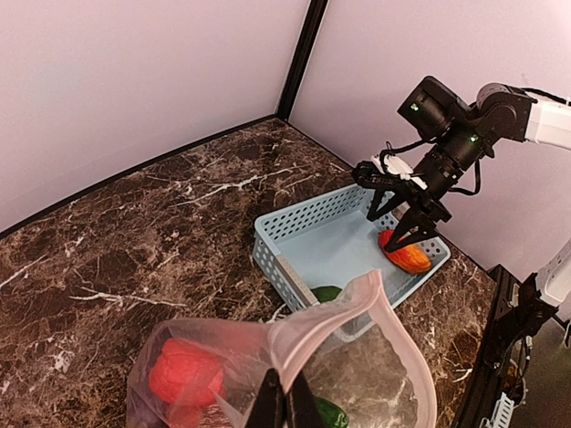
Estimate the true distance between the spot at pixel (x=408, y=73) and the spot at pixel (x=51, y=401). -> 86.4 centimetres
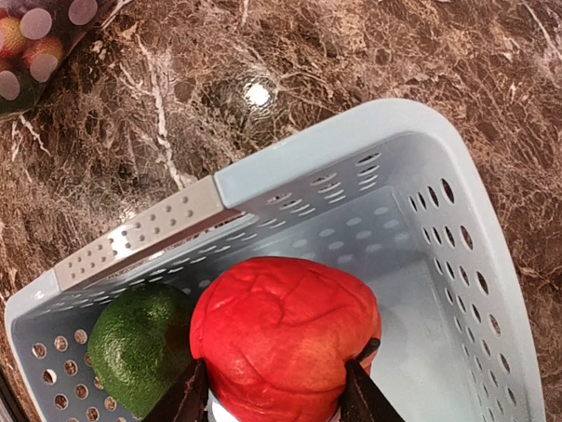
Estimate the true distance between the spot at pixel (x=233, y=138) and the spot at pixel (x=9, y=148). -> 25.3 centimetres
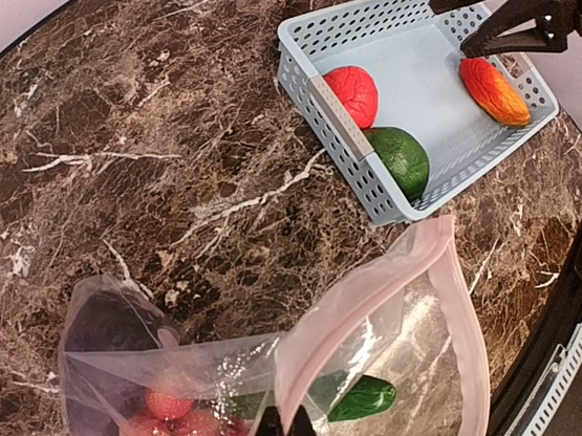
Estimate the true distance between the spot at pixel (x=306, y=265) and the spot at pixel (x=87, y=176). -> 22.8 centimetres
